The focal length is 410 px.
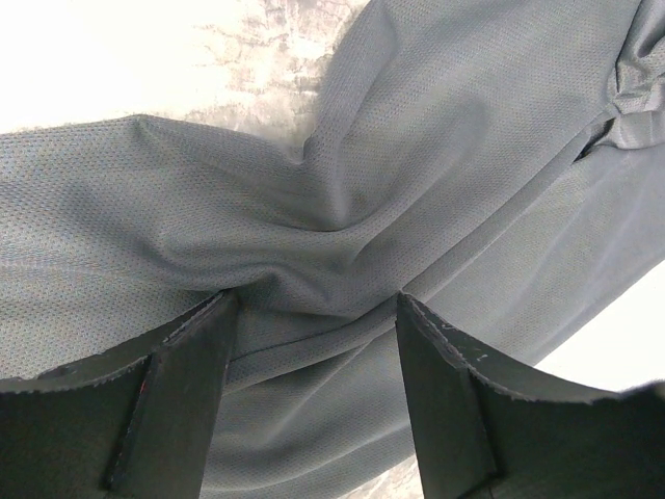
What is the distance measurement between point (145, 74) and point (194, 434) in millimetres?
109

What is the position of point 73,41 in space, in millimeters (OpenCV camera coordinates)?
(-75, -62, 118)

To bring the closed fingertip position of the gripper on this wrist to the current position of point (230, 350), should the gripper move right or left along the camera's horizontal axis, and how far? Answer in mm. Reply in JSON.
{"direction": "left", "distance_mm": 30}

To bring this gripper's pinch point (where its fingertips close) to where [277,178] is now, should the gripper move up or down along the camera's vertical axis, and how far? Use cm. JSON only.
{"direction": "up", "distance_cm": 4.3}

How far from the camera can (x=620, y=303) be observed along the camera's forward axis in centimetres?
25.3

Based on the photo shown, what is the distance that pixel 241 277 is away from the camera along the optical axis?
0.481ft

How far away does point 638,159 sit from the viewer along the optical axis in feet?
0.695

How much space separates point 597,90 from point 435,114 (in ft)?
0.288

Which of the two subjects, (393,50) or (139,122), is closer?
(139,122)

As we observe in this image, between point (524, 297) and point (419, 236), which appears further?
point (524, 297)

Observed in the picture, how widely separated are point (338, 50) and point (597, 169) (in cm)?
14.6

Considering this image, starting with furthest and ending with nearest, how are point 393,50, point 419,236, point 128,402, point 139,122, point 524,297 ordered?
point 524,297, point 419,236, point 393,50, point 139,122, point 128,402

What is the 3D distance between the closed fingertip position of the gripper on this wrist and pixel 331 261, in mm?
18

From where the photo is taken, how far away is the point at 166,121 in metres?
0.129

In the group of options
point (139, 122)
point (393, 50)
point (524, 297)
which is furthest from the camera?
point (524, 297)

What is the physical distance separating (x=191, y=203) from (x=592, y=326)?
24.4cm

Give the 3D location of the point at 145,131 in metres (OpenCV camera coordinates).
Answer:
(-0.059, -0.038, 0.128)

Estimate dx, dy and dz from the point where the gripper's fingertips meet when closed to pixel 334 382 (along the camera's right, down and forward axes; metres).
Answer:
(0.007, 0.040, 0.031)

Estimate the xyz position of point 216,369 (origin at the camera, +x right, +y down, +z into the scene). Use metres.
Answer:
(-0.036, 0.037, 0.127)

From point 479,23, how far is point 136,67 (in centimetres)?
12.6

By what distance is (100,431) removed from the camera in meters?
0.065

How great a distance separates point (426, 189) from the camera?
0.542 feet

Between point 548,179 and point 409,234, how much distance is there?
75mm

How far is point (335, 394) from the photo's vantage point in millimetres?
183

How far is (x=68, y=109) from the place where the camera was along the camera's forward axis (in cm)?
12.1

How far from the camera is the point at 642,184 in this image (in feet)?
0.719

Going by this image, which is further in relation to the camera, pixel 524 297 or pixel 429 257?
pixel 524 297
